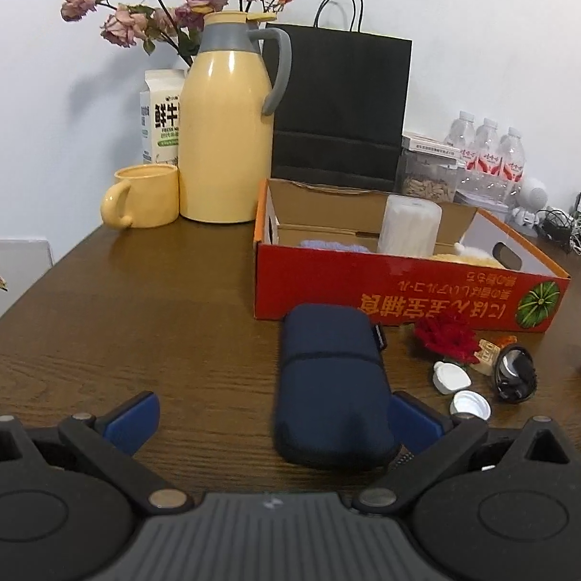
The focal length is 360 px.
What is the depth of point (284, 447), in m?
0.182
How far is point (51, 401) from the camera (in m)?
0.208
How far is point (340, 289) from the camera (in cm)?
28.4
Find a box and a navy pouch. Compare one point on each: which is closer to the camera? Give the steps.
Box: at (396, 290), depth ≈ 28.3 cm
Navy pouch: at (333, 397), depth ≈ 20.0 cm
Compare the depths: 20.0 < 28.3
Answer: navy pouch
